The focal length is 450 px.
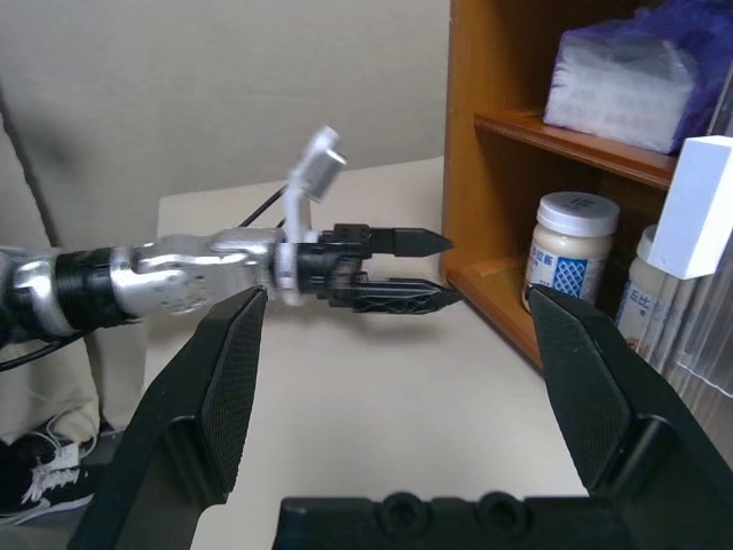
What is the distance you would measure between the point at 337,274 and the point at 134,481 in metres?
0.25

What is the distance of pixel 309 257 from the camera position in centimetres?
31.3

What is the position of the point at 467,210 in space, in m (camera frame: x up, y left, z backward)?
(0.055, -0.092, -0.390)

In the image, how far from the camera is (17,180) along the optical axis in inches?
32.98

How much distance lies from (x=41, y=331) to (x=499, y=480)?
31.1 centimetres

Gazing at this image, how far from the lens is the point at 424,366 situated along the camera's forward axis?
34.7cm

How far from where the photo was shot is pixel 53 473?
1006 mm

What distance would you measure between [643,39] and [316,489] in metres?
0.30

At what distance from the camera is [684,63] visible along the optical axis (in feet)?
0.73

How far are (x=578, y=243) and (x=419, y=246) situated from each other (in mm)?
115

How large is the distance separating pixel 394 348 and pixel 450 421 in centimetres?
8.3

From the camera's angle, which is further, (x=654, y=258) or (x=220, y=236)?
(x=220, y=236)

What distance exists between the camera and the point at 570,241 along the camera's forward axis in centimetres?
31.4

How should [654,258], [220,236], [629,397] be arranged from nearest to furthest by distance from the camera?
[629,397] → [654,258] → [220,236]

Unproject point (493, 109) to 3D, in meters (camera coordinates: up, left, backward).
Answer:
(0.130, -0.103, -0.353)

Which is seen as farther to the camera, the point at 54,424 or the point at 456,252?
the point at 54,424

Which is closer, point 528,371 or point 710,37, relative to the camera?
point 710,37

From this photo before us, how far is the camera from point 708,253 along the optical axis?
7.33 inches

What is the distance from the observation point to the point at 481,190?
1.259ft

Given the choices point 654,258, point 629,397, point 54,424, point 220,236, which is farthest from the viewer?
point 54,424

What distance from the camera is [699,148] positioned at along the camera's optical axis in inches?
6.79

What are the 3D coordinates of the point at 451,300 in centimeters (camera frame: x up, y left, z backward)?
(-1.9, -6.4, -31.9)

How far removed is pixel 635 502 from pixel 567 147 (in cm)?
24.5
